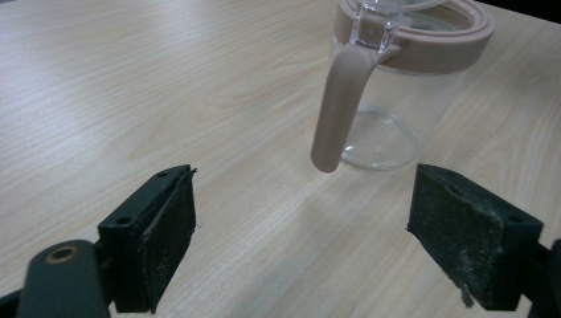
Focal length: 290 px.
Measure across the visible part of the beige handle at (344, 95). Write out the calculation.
Actual size ≈ 6.4 cm
Endpoints: (311, 157), (370, 49)
Size in pixels = √((370 - 311)² + (157 - 49)²) = 123 px
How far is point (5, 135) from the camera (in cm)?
20.4
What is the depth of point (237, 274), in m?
0.15
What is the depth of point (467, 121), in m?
0.24
